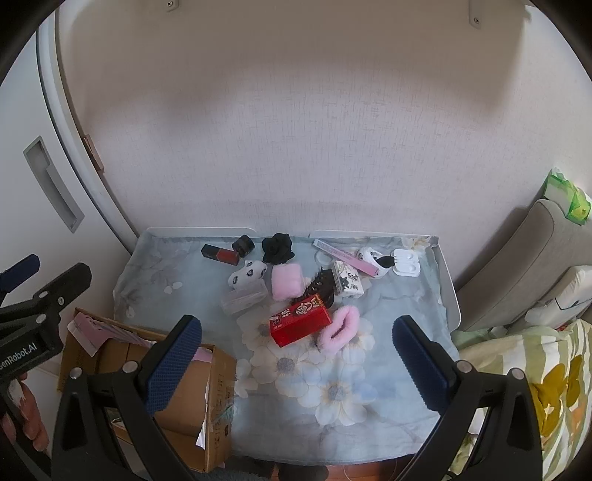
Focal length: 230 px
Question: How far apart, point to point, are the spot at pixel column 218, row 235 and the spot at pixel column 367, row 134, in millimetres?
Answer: 314

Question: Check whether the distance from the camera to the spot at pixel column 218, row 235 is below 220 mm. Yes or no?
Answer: no

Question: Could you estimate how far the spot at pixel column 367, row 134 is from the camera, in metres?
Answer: 0.25

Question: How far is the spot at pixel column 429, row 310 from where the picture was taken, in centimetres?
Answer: 33

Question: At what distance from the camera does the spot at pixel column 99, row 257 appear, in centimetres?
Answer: 35

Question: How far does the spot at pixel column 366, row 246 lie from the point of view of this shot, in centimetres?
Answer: 38

